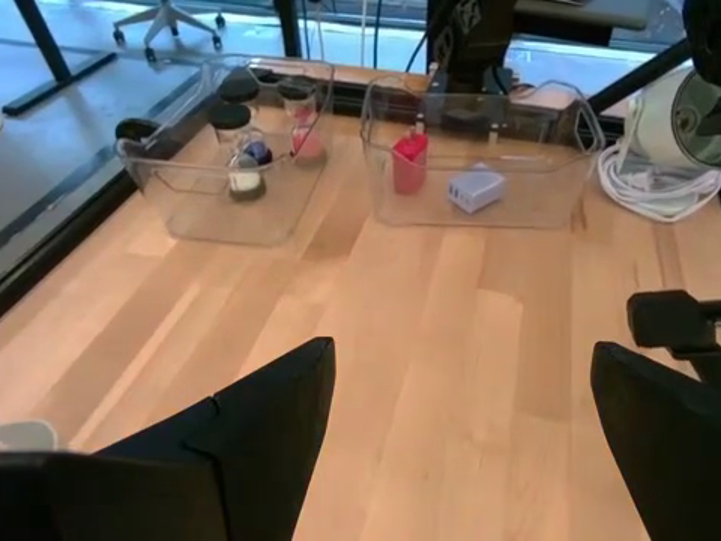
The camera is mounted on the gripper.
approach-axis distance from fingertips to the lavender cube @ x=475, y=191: 425mm
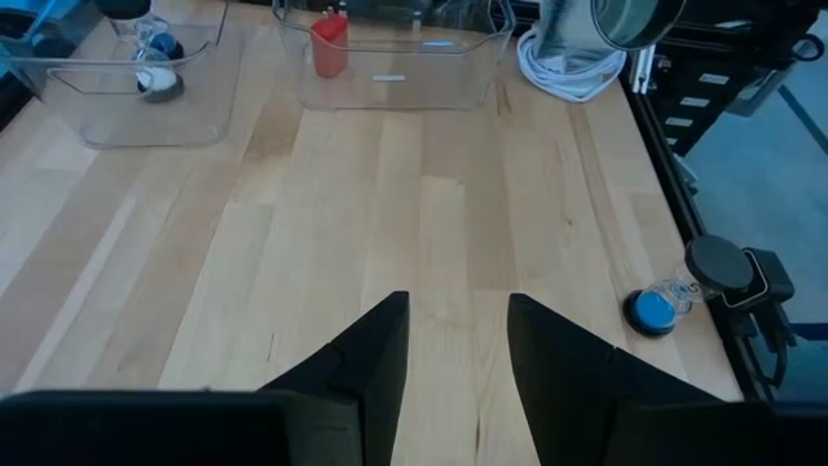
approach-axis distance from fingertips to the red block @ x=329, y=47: 365mm
